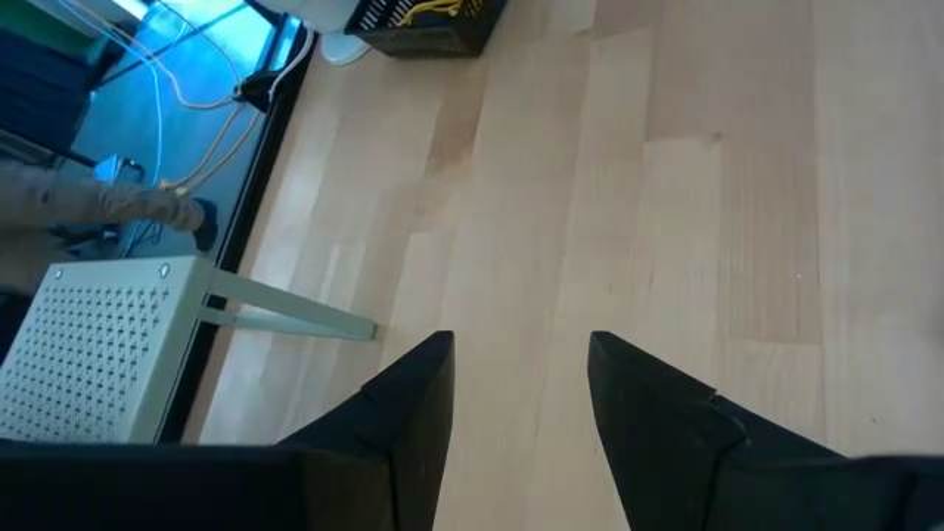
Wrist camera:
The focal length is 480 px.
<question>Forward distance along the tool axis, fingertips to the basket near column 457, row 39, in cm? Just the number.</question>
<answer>36.0</answer>
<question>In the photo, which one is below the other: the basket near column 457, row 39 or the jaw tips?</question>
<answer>the jaw tips</answer>
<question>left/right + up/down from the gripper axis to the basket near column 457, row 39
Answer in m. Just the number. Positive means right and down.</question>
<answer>(-0.028, -0.103)</answer>
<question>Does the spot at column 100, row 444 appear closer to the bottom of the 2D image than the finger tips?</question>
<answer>yes</answer>
